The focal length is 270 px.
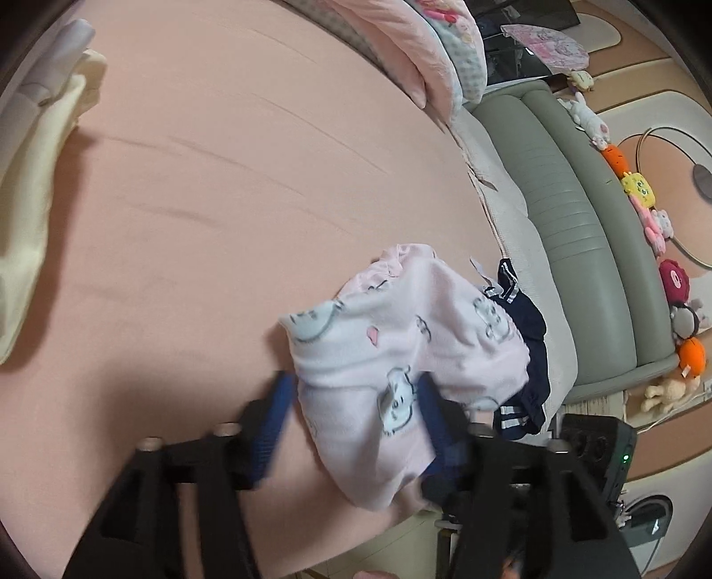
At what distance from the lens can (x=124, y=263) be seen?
0.110m

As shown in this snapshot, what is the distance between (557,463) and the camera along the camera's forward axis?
0.197ft

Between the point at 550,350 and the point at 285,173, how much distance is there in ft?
2.412

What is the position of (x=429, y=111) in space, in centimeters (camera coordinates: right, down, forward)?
(24.4, -61.0, 68.2)

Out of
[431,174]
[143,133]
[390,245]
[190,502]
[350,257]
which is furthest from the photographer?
[431,174]

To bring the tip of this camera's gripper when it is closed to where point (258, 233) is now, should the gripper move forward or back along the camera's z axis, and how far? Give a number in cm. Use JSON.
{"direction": "forward", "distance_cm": 4.6}

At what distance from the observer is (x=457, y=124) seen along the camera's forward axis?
820 mm

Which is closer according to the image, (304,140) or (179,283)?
(179,283)

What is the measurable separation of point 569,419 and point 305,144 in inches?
14.56

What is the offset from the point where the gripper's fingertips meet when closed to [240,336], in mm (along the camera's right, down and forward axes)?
(-64, -17, 19)

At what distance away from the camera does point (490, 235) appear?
2.063 feet

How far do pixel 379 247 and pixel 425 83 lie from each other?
65.9cm

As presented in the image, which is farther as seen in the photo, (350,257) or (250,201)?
(350,257)

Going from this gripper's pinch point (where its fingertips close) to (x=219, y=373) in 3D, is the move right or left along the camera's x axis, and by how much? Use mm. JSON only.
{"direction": "left", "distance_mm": 72}

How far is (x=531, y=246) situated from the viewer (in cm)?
76.3

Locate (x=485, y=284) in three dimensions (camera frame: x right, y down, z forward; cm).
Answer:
(24.9, -4.0, 47.0)

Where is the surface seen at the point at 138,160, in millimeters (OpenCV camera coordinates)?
(-140, -96, 122)

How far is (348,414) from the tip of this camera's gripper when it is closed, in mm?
26

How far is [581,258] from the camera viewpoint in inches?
30.45

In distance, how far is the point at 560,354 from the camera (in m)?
0.623

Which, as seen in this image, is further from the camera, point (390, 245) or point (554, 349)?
point (554, 349)

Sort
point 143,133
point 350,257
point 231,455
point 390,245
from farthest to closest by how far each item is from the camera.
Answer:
1. point 390,245
2. point 350,257
3. point 143,133
4. point 231,455

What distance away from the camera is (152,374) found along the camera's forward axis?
109 mm

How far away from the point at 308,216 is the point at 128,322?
15.5 cm

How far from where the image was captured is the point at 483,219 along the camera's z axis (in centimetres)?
63.0

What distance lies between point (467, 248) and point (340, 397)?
0.415m

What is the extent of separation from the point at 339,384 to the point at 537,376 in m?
0.405
